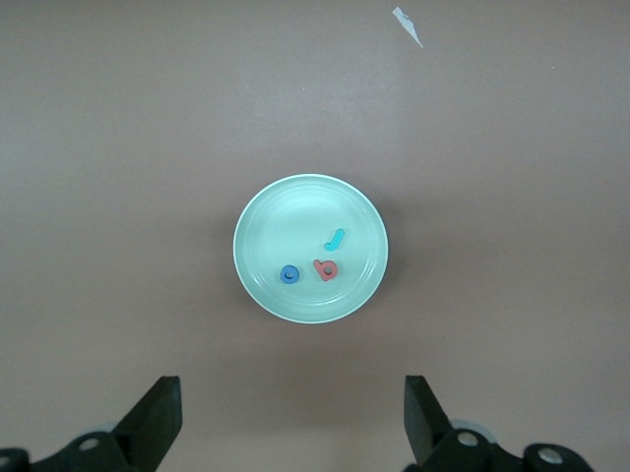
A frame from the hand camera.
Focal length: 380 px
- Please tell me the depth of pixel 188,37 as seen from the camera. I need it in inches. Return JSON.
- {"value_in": 18.0}
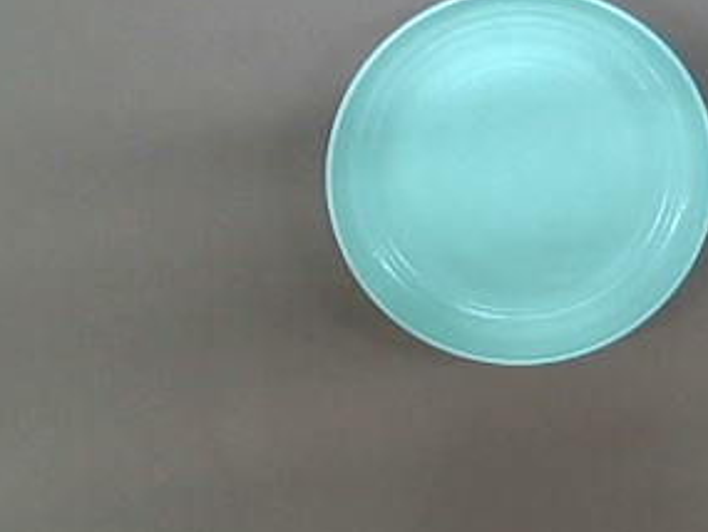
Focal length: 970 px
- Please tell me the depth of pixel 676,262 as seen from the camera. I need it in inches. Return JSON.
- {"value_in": 19.3}
